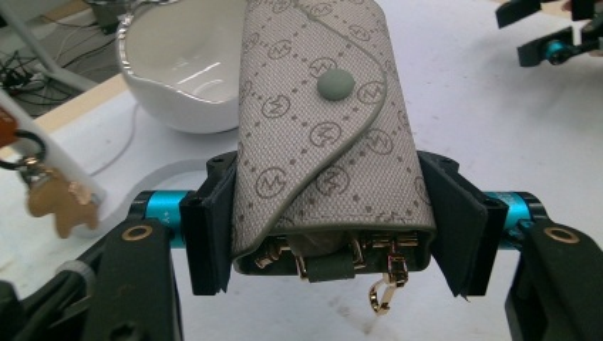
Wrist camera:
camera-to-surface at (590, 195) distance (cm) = 24.2
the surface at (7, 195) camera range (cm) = 28.0
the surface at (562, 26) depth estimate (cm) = 39.2
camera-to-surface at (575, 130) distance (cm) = 28.4
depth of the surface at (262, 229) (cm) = 7.9
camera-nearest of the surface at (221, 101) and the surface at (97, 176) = surface at (221, 101)
